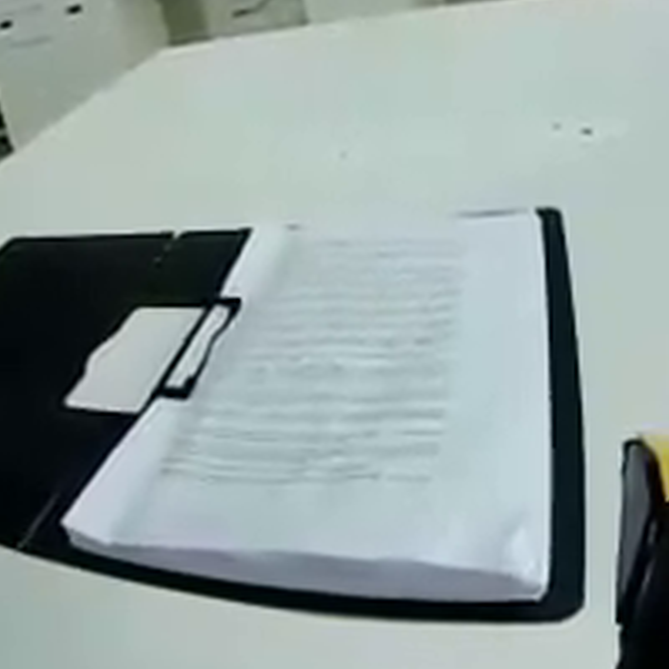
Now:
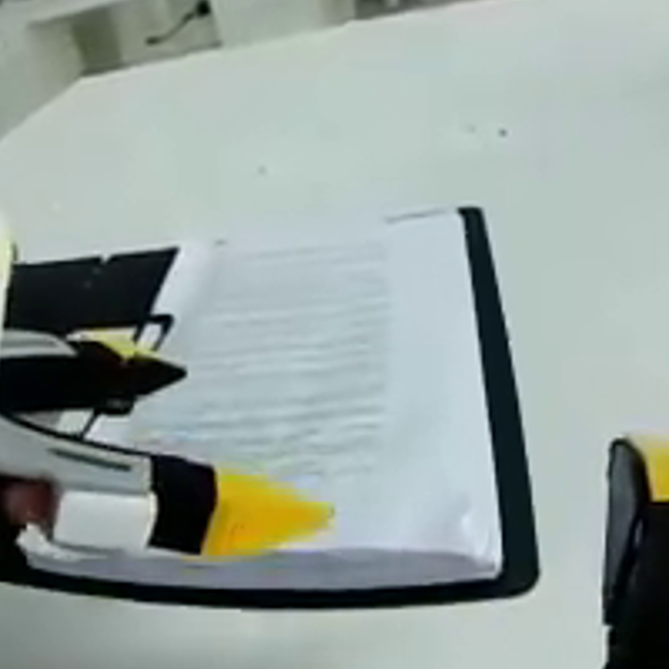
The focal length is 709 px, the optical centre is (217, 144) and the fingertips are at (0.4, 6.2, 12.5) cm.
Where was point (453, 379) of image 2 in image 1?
[517, 388]
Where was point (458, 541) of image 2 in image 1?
[507, 559]
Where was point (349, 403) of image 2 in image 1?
[410, 405]
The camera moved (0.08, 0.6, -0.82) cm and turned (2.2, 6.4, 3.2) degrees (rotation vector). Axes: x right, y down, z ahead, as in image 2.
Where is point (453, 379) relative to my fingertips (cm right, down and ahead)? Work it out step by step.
Same point in image 1: (517, 388)
Lens distortion: too large to triangulate
Depth by eye ≈ 32.5 cm
Right of the camera ≈ 11.7 cm
Down from the camera ≈ 11.7 cm
Offset = (right, down, depth) - fingertips = (11.7, 11.7, 32.5) - (0.4, 6.2, 12.5) = (11.3, 5.5, 20.0) cm
If I closed now, would that point be between the fingertips? no
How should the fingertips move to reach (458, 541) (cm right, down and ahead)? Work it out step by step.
Same point in image 1: (507, 559)
Lens distortion: too large to triangulate
Depth by eye ≈ 23.2 cm
Right of the camera ≈ 9.4 cm
Down from the camera ≈ 15.4 cm
Offset = (right, down, depth) - fingertips = (9.4, 15.4, 23.2) - (0.4, 6.2, 12.5) = (9.0, 9.2, 10.7) cm
If I closed now, would that point be between the fingertips? no
